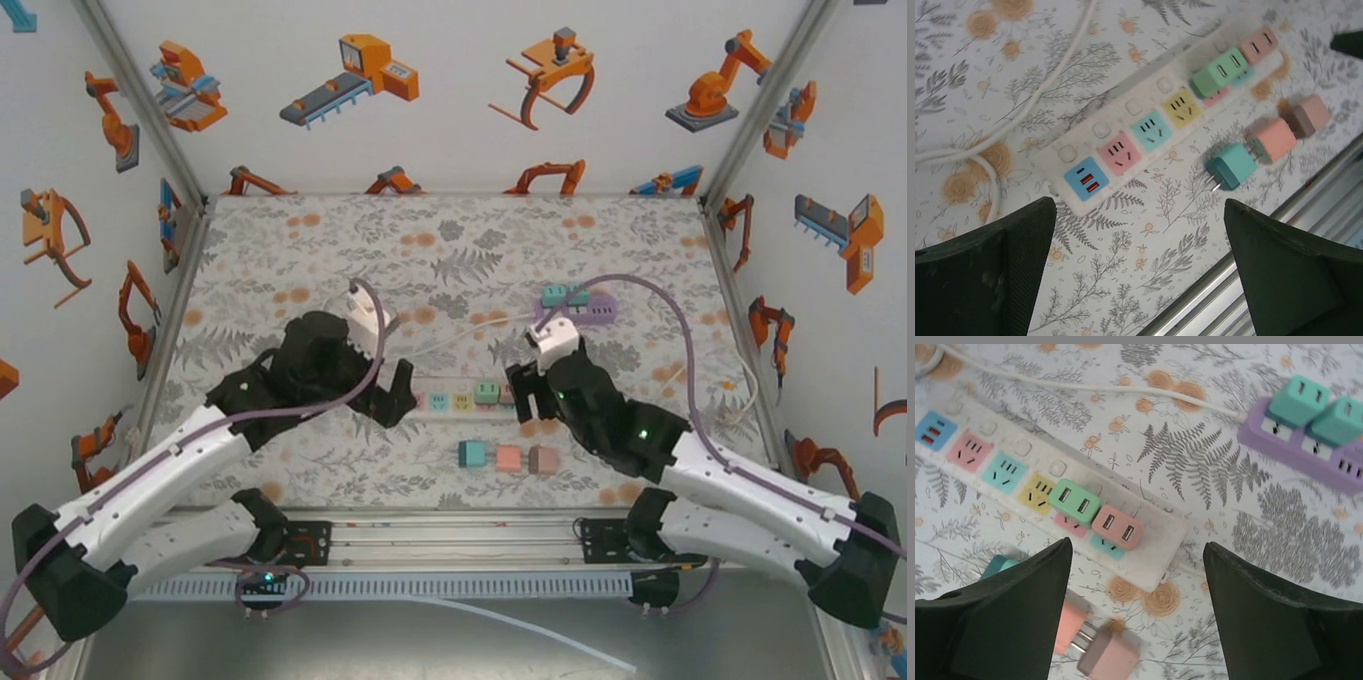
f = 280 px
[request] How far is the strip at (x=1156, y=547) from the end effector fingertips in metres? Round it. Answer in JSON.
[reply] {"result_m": 0.12}
